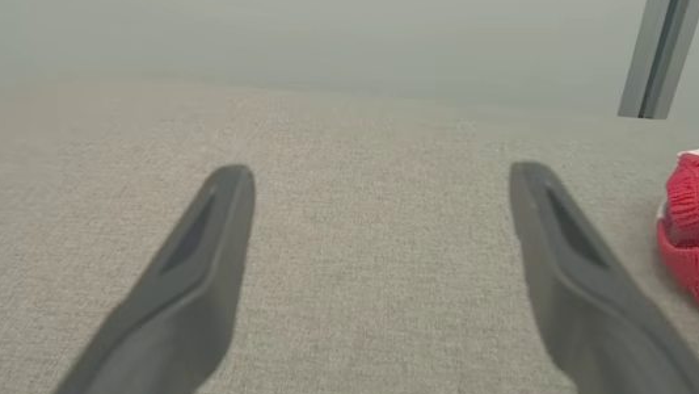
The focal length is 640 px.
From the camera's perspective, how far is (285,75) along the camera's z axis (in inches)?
31.42

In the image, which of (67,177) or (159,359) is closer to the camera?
(159,359)

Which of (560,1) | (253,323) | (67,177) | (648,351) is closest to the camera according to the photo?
(648,351)

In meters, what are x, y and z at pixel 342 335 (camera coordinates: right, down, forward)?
(-0.003, 0.058, 0.280)

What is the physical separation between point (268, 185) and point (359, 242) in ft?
0.246

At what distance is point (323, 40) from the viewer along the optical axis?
0.773 metres

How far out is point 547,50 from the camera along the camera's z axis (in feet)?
2.520

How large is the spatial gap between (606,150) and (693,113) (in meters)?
0.457

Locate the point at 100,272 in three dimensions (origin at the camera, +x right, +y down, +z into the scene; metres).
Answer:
(-0.115, 0.035, 0.310)

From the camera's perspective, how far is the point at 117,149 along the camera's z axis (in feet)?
1.354

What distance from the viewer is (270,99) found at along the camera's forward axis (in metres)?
0.492

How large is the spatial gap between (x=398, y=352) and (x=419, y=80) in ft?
1.846

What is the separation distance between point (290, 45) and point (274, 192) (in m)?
0.445

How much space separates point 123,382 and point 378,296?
236 mm

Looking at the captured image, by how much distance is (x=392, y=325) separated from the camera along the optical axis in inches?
11.25

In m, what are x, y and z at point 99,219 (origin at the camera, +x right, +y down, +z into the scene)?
(-0.131, 0.012, 0.346)

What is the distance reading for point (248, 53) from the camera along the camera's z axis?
2.579 feet

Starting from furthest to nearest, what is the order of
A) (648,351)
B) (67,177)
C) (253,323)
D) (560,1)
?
(560,1)
(67,177)
(253,323)
(648,351)

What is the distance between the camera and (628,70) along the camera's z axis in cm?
77.9

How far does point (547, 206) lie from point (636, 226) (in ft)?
0.955

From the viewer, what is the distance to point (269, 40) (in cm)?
77.6

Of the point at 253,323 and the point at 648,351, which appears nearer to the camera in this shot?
the point at 648,351

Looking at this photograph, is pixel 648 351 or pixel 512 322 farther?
pixel 512 322
